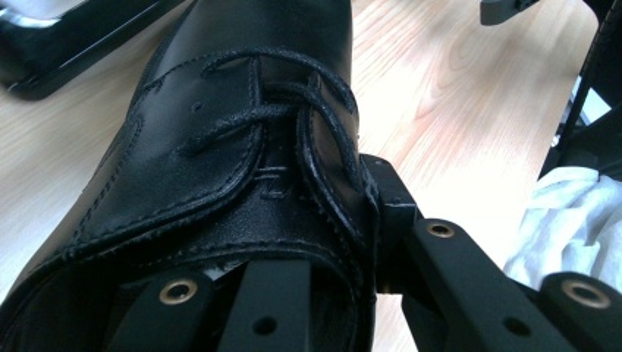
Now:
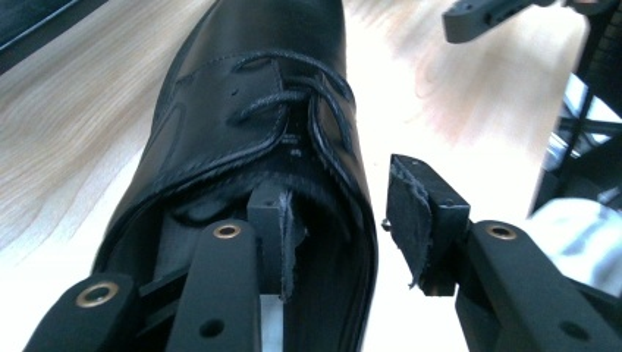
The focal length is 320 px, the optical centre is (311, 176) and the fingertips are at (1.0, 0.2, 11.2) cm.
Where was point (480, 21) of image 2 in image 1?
[510, 5]
